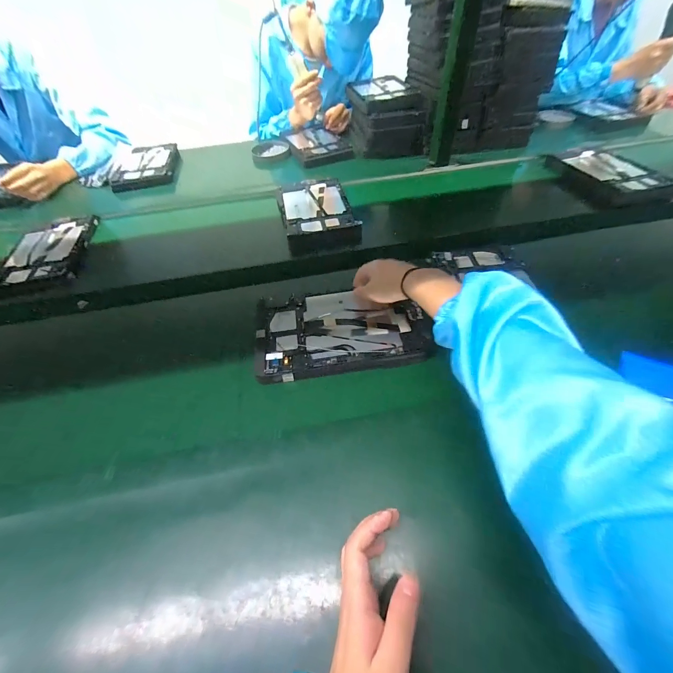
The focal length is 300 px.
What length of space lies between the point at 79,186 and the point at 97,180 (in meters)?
0.07

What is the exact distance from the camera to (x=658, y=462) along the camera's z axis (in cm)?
16.3

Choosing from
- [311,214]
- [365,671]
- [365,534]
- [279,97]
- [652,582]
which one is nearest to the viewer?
[652,582]

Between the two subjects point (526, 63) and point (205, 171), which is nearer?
point (526, 63)

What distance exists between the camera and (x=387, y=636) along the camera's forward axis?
0.702 feet

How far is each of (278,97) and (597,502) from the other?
124.0 centimetres

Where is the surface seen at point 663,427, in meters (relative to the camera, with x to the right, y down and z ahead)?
(0.188, 0.052, 0.175)

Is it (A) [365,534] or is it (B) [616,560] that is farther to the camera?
(A) [365,534]

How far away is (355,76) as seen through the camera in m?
1.03

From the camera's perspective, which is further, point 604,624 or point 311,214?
point 311,214

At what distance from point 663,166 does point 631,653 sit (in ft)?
6.30

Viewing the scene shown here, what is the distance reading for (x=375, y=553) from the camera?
293 millimetres

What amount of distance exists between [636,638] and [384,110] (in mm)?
1005

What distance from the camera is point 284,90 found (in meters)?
0.98

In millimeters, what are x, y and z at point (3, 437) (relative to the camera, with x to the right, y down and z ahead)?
(-752, 228, 688)

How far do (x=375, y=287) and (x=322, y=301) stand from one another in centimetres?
11.1

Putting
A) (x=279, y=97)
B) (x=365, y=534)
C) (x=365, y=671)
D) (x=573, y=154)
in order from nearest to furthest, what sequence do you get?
(x=365, y=671), (x=365, y=534), (x=573, y=154), (x=279, y=97)

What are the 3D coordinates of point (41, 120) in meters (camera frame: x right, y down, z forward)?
(-0.900, -0.658, 0.927)

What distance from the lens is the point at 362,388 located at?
0.40 meters

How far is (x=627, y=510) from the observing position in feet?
0.50

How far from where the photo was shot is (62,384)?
0.74 m

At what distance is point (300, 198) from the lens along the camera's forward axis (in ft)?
2.38

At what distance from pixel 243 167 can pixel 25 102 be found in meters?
0.61
